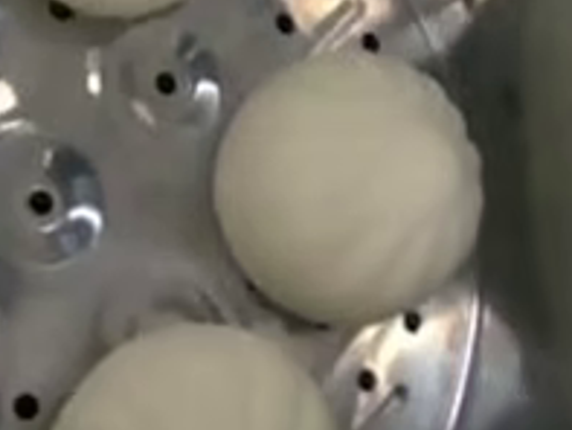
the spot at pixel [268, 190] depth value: 242 mm
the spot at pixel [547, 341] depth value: 267 mm
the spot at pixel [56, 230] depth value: 248 mm
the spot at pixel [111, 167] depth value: 259 mm
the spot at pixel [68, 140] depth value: 254 mm
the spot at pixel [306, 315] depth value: 255 mm
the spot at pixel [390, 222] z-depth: 238 mm
